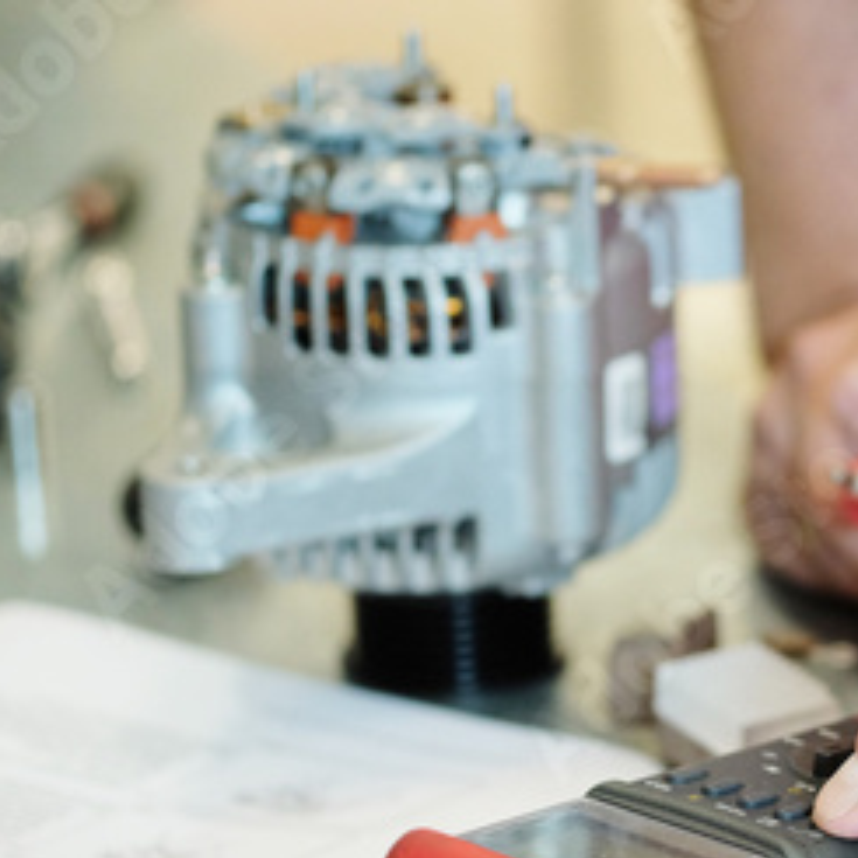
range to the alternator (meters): 0.821
